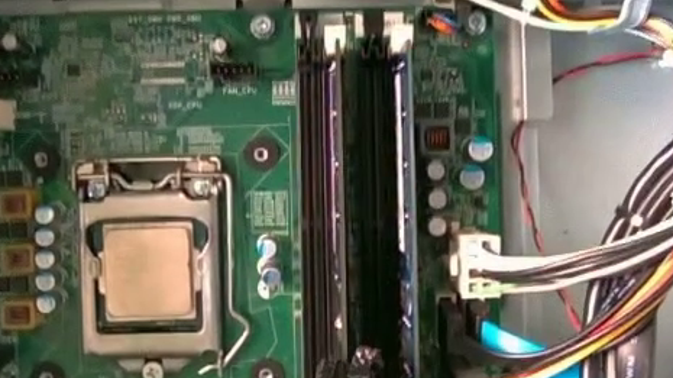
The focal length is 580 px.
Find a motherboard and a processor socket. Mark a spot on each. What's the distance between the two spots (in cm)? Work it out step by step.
Motherboard: at (23, 106), depth ≈ 19.6 cm
Processor socket: at (149, 274), depth ≈ 19.0 cm
Difference across the image ≈ 7.2 cm
Depth difference = 19.6 - 19.0 = 0.6 cm
Distance = sqrt(difference across the image^2 + depth difference^2) = sqrt(7.2^2 + 0.6^2) = 7.2 cm
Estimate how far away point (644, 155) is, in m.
0.213
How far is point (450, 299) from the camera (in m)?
0.185
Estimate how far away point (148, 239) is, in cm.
19.0
